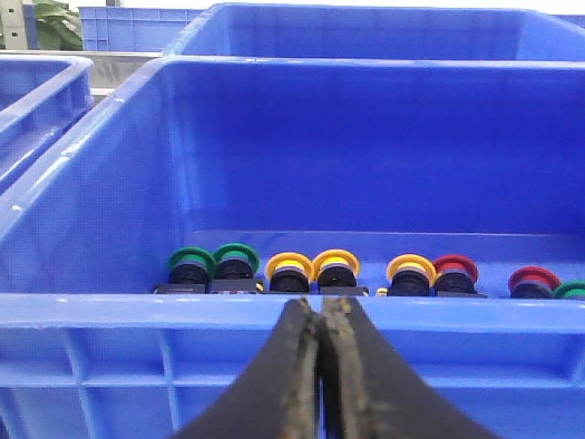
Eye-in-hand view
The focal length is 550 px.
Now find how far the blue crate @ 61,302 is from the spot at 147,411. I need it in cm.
I'd say 5.0 cm.
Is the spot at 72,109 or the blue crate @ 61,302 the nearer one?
The blue crate @ 61,302 is closest.
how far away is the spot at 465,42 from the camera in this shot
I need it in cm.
70.9 cm.
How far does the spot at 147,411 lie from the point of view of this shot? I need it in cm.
Maybe 19.4 cm.
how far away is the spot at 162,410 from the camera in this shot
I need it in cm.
Somewhere near 19.3 cm.
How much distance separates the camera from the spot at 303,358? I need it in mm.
Roughly 87 mm from the viewpoint.
